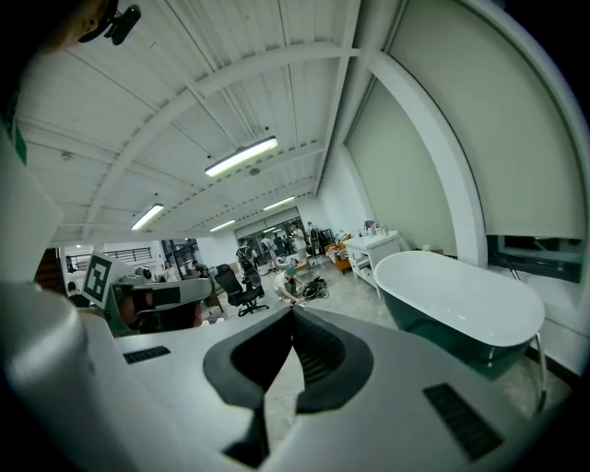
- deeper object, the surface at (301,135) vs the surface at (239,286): the surface at (239,286)
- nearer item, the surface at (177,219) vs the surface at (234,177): the surface at (234,177)
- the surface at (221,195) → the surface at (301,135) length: 2.56 m
